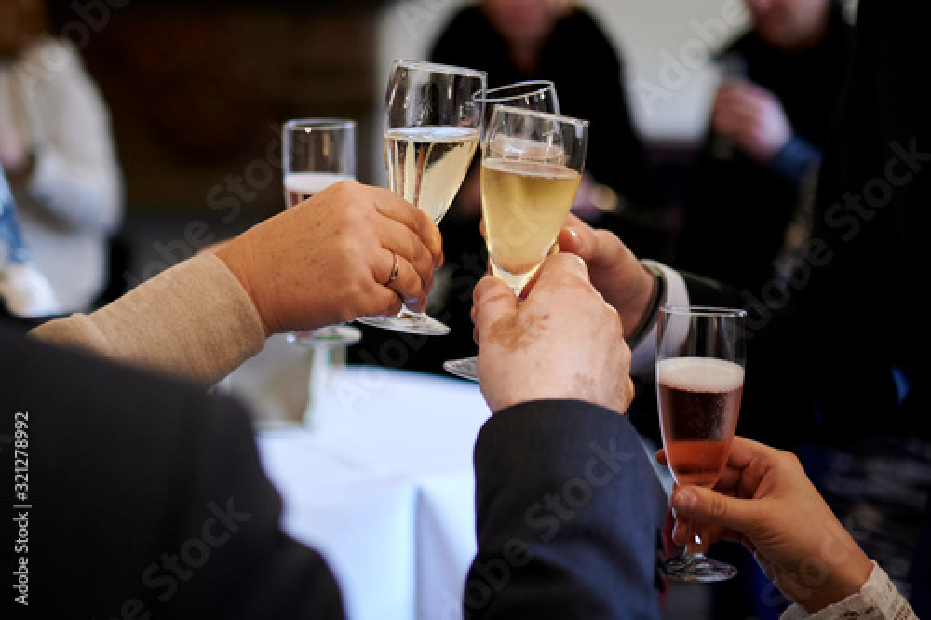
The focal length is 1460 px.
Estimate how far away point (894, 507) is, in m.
1.381
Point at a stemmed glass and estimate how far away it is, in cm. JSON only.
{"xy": [511, 99], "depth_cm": 100.2}
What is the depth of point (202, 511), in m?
0.615
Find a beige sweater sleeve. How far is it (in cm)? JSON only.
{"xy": [172, 323], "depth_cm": 90.5}
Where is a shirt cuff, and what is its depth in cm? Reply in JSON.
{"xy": [863, 602], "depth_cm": 89.5}
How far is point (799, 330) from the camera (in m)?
1.310
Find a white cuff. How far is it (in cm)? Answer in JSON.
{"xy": [648, 339], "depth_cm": 114.1}
